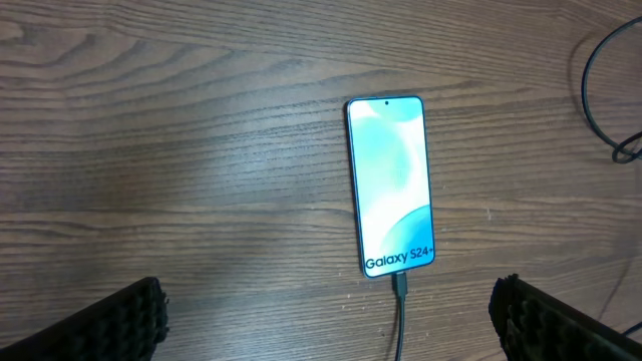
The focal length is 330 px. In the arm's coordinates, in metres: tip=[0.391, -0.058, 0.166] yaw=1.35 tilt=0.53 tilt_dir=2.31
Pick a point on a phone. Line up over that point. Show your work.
Phone: at (386, 128)
Spot straight below the gripper: (249, 217)
Offset right in the image ~ 0.114 m
Offset up in the image ~ 0.075 m
Image right, in the arm's axes = (cos(yaw), sin(yaw)) = (cos(1.35), sin(1.35)) = (0.219, 0.976)
Image up, in the arm's axes = (-sin(yaw), cos(yaw)) = (-0.976, 0.219)
Move = offset right * image right + offset up * image up = 0.114 * (0.219, 0.976) + 0.075 * (-0.976, 0.219) = (-0.048, 0.128) m
Goal = tip + move = (0.391, -0.058) + (-0.048, 0.128) = (0.343, 0.070) m
Length of the move = sqrt((-0.048)**2 + 0.128**2) = 0.137 m
Already lined up (within 0.02 m)? 0.137 >= 0.02, so no
